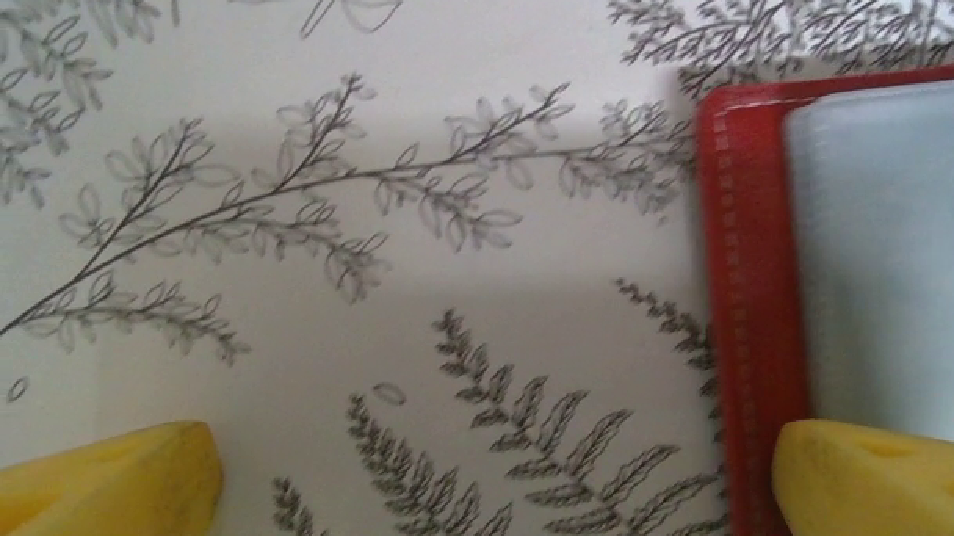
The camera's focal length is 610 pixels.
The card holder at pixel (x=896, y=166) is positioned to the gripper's right.
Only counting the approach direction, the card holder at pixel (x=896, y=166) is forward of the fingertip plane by 0.6 inches.
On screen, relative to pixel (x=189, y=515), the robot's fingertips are higher.
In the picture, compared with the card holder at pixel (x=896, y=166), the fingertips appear lower.
